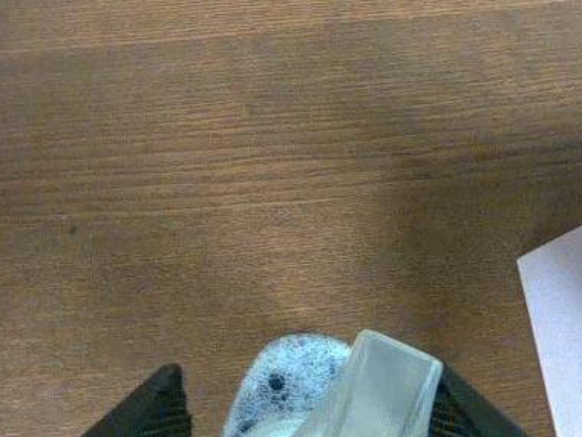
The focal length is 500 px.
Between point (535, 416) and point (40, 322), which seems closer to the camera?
point (535, 416)

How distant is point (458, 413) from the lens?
73 millimetres

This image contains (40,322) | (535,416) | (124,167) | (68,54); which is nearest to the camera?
(535,416)

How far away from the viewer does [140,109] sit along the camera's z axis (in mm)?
273

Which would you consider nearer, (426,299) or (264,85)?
(426,299)

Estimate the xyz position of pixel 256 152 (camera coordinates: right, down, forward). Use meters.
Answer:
(-0.018, -0.035, 0.262)

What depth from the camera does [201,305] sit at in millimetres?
240

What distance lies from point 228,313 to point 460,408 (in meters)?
0.175

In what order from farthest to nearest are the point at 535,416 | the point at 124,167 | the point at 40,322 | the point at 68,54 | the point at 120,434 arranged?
1. the point at 68,54
2. the point at 124,167
3. the point at 40,322
4. the point at 535,416
5. the point at 120,434

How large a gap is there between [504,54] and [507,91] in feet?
0.077

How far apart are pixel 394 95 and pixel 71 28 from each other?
0.624ft

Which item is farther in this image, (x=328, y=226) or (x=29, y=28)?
(x=29, y=28)

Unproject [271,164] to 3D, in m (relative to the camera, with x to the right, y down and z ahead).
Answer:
(-0.010, -0.028, 0.260)

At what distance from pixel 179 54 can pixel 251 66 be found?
0.138 feet

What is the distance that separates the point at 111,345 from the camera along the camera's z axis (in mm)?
237

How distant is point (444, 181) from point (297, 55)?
10.7 cm

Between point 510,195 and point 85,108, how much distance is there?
0.231 metres

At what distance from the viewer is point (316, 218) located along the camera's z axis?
25.0 centimetres

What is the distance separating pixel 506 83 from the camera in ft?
0.879

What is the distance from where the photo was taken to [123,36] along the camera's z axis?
28.7cm

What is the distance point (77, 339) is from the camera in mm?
238

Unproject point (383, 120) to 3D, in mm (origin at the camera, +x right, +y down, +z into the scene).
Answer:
(50, -52, 264)

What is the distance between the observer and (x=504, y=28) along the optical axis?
0.278 metres
